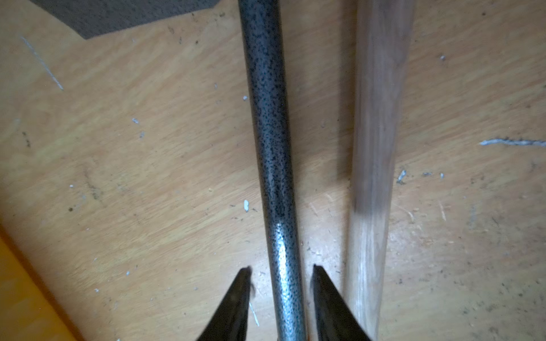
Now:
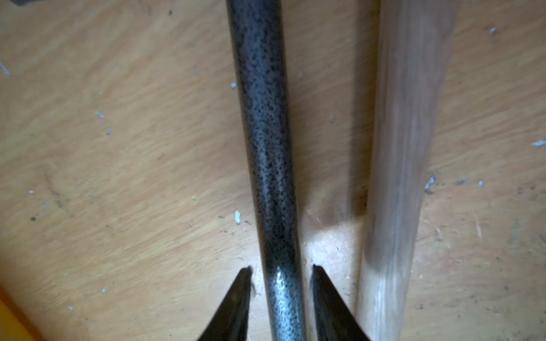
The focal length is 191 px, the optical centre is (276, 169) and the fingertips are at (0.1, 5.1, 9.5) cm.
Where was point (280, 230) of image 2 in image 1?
[281, 210]
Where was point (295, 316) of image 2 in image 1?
[293, 283]
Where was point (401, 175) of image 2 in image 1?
[373, 165]
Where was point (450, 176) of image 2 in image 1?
[417, 170]
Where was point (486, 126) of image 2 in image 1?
[443, 129]
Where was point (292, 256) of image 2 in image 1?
[291, 232]
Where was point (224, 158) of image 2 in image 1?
[236, 156]
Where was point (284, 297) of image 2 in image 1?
[285, 266]
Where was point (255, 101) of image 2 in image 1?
[263, 110]
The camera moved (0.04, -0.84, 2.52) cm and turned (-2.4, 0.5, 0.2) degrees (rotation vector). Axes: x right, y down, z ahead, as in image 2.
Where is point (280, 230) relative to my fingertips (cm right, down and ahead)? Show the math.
Same point in image 1: (281, 210)
Lens distortion: small
Corrected for the turn = (281, 210) rotated by (2.4, -0.5, -0.2) degrees = (279, 202)
Shift in y = 202 - 230 = -28 px
Pixels from centre = 202 - 169 = 33 px
Depth = (focal length * move down - pixels from centre * move ahead) / shift = (191 * (-0.84) - 33 * 2.52) / (-28) = (-160.44 - 83.16) / (-28) = -243.6 / (-28) = 8.7 cm
Right of the camera ≈ 0.2 cm
Down from the camera ≈ 2.6 cm
From the fingertips = (right, down, depth) - fingertips = (0.2, 2.6, 8.7) - (0.1, 5.1, 9.5) = (0.1, -2.5, -0.8) cm
Would closing now pinch that exact spot? no
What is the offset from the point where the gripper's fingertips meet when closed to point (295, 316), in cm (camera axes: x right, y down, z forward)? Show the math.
Same point in image 1: (293, 283)
Lens distortion: small
Corrected for the turn = (293, 283) rotated by (2.4, -0.5, -0.2) degrees = (291, 272)
Shift in y = 272 - 316 = -44 px
Pixels from centre = 272 - 169 = 103 px
Depth = (focal length * move down - pixels from centre * move ahead) / shift = (191 * (-0.84) - 103 * 2.52) / (-44) = (-160.44 - 259.56) / (-44) = -420 / (-44) = 9.5 cm
Right of the camera ≈ 0.9 cm
Down from the camera ≈ 6.9 cm
From the fingertips = (right, down, depth) - fingertips = (0.9, 6.9, 9.5) - (0.1, 5.1, 9.5) = (0.8, 1.8, 0.0) cm
Would closing now pinch that exact spot? maybe
